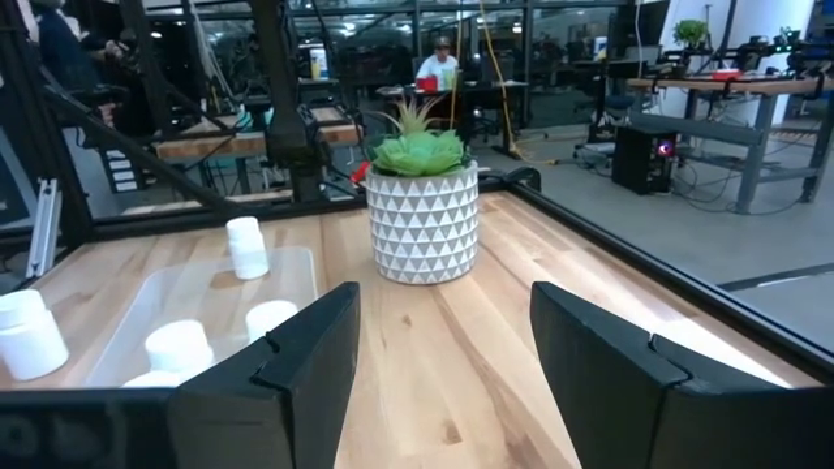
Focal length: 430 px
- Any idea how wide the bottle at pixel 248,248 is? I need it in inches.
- 1.6 in
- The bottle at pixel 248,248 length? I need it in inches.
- 3.1 in
